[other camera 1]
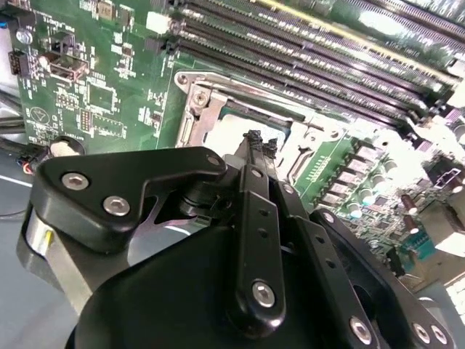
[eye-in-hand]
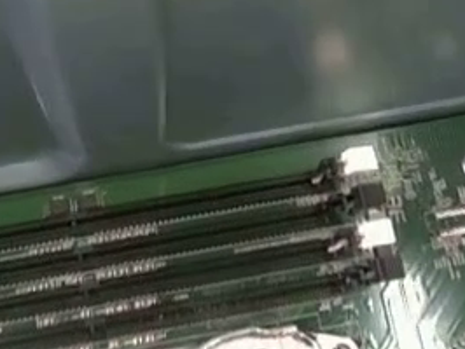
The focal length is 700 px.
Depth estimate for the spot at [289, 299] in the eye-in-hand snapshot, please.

The spot at [289, 299] in the eye-in-hand snapshot sits about 19.4 cm away.

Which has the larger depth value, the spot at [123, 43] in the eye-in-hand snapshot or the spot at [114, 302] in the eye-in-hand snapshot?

I'd go with the spot at [114, 302] in the eye-in-hand snapshot.

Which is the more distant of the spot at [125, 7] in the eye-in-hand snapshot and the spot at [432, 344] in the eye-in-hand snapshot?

It would be the spot at [432, 344] in the eye-in-hand snapshot.

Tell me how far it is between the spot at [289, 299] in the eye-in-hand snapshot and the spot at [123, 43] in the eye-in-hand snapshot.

Estimated: 9.1 cm.

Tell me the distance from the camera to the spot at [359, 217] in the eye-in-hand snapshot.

About 19.2 cm.

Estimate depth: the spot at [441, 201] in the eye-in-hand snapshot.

Approximately 20.9 cm.

